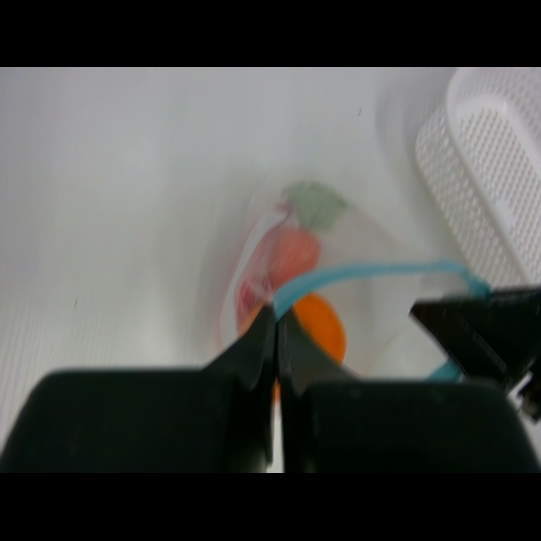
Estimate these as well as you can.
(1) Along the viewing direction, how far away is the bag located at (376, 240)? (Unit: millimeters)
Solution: 376 mm
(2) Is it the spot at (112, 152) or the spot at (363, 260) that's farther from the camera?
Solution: The spot at (363, 260)
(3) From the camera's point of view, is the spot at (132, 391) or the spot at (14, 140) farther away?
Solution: The spot at (14, 140)
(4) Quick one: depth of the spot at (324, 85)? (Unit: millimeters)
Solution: 385 mm
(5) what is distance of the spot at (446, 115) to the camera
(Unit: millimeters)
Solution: 321 mm
